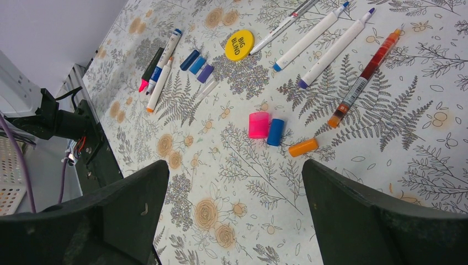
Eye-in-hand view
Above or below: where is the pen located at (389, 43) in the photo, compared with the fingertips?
Above.
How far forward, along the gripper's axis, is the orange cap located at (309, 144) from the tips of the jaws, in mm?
75 millimetres.
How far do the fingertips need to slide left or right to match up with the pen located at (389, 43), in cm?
15.5 centimetres right.
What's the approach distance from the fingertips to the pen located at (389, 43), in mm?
141 millimetres.
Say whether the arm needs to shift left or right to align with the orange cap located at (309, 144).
Right.
